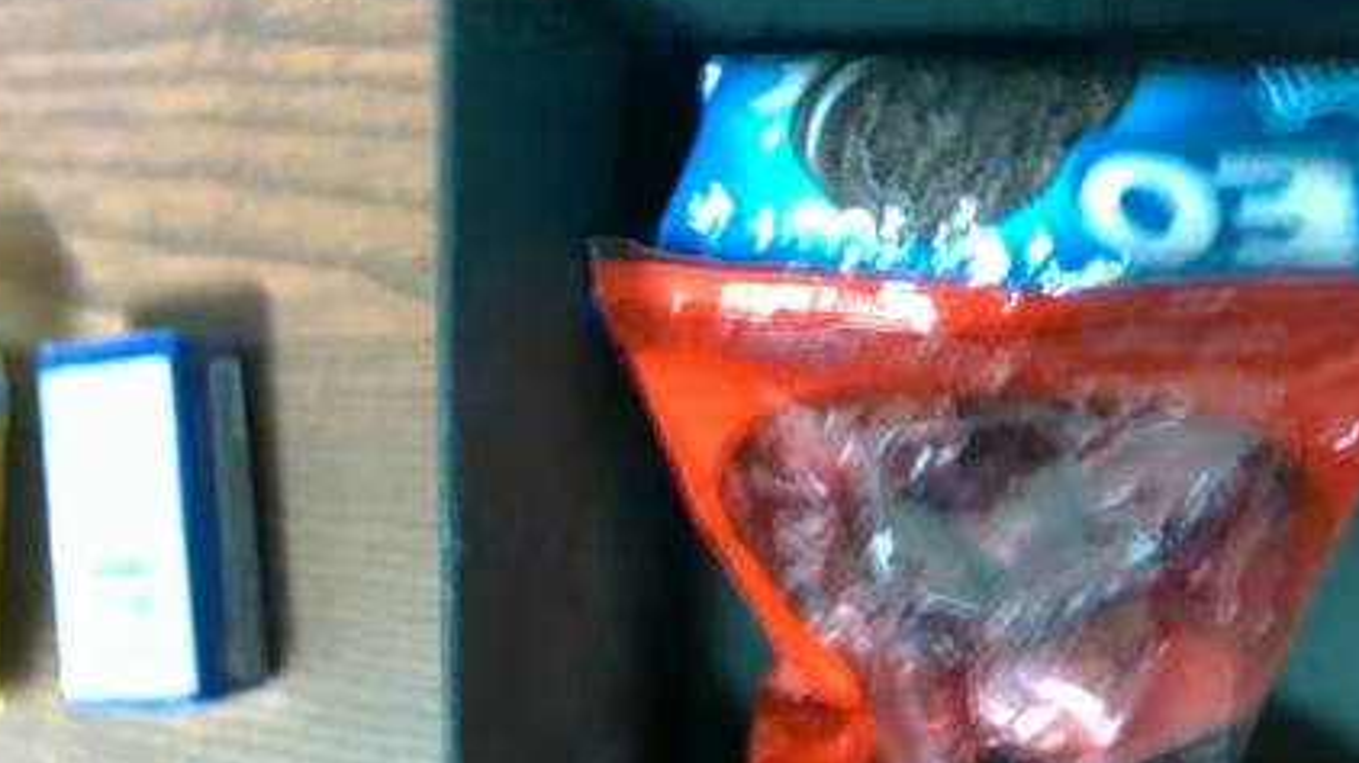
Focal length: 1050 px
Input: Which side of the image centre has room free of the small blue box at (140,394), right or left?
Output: right
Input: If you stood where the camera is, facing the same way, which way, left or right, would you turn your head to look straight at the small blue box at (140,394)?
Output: left
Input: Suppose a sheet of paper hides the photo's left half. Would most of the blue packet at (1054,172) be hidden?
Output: no
